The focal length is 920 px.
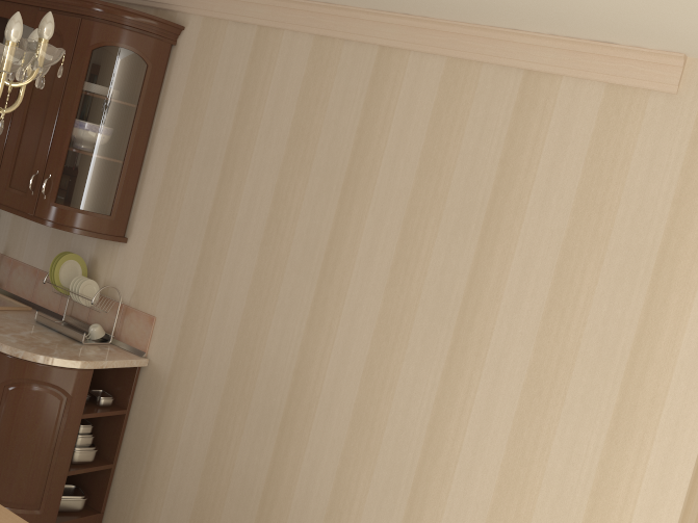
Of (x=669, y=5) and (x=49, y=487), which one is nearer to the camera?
(x=669, y=5)

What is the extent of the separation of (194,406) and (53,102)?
149 cm

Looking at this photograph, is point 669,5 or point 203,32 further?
point 203,32

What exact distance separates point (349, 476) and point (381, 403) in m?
0.32

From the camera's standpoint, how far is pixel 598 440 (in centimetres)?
308

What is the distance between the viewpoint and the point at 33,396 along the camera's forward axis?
12.3 ft

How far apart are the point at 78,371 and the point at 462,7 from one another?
6.92ft

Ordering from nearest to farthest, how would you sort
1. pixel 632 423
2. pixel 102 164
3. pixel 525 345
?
pixel 632 423
pixel 525 345
pixel 102 164

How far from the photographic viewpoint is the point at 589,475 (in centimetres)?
309

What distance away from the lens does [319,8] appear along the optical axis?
12.3 feet

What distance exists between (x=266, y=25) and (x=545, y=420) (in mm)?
1989

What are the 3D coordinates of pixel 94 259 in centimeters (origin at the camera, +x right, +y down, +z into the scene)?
(-120, -1, 435)

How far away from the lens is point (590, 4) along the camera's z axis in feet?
8.71

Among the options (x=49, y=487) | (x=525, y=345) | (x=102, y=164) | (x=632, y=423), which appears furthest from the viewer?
(x=102, y=164)

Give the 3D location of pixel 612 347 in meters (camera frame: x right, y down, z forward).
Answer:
(0.87, 0.29, 3.07)

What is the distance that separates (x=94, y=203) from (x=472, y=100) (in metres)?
1.78

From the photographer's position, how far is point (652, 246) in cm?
302

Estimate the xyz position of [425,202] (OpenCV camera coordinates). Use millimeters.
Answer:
(290, -223, 3463)

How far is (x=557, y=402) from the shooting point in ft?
10.4

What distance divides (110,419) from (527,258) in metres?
2.08

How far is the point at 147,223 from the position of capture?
4.19 meters

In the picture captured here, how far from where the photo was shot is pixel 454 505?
333 cm
